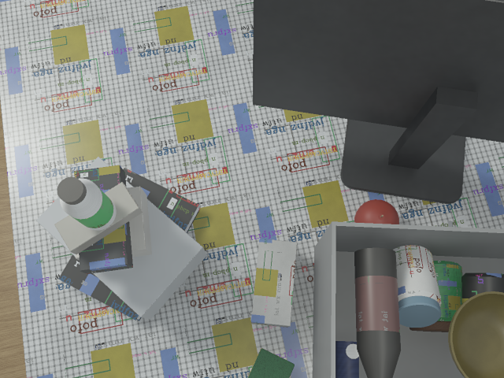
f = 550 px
Operator: Find the distance between the bottle located at x=86, y=203 and the camera. In cm, please.
Robot: 64.9 centimetres
Operator: Quick one: depth of the monitor located at x=388, y=83, in cm?
Robot: 76.8 centimetres
Operator: In the actual world, the bottle located at x=86, y=203 is how far from point x=404, y=267, in cm?
Robot: 46.4 centimetres
Operator: Which one is closer up, point x=162, y=345 or the box located at x=88, y=236?
Robot: The box located at x=88, y=236
Operator: Which is further off, point x=404, y=267 or point x=236, y=1?
Robot: Point x=236, y=1
Operator: Checking: how far is the jar located at x=416, y=287 from my camera right now, in cm?
Robot: 78.8 centimetres
